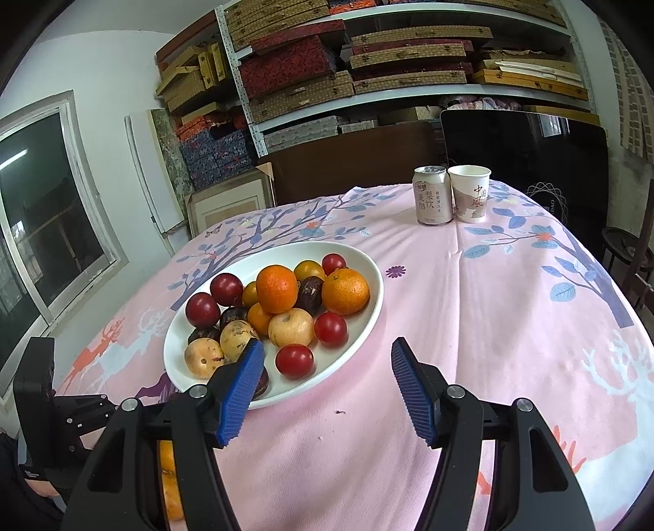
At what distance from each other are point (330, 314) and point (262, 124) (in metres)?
1.274

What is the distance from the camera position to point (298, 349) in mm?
197

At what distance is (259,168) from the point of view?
1.191 meters

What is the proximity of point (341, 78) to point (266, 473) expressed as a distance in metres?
1.303

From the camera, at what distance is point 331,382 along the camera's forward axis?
0.662 feet

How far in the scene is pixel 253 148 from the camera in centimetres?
125.8

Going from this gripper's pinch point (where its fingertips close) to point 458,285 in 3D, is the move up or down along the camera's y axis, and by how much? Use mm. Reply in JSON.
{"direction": "up", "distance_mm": 29}

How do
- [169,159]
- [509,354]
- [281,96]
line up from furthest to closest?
[169,159] → [281,96] → [509,354]

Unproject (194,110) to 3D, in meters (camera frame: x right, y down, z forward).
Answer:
(-0.933, -1.169, 1.272)

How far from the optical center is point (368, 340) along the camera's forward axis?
0.229m

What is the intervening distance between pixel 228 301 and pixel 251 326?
2.23 inches

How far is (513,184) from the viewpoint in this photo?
84.0 cm

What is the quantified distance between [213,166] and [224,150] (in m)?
0.141

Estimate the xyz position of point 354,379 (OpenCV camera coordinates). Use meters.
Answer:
(0.022, 0.084, 0.198)

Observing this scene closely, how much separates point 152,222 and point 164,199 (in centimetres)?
17.5

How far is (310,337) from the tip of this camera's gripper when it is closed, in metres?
0.093

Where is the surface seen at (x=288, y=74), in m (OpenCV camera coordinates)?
(-0.182, -0.923, 0.849)

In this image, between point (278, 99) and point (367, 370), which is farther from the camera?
point (278, 99)

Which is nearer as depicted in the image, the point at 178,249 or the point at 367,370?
the point at 367,370

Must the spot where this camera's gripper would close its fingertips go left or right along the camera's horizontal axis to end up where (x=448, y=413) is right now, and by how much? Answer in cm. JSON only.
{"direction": "right", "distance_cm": 3.8}

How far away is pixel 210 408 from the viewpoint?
0.071 m

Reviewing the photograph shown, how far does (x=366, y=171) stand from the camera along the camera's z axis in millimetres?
1103

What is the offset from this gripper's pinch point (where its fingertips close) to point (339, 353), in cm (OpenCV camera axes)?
(0.8, 2.9, 8.2)

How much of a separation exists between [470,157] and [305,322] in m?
1.047

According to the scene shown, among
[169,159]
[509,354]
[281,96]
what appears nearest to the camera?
[509,354]

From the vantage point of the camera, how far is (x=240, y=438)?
0.170 meters

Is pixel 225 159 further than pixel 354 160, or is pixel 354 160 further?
pixel 225 159
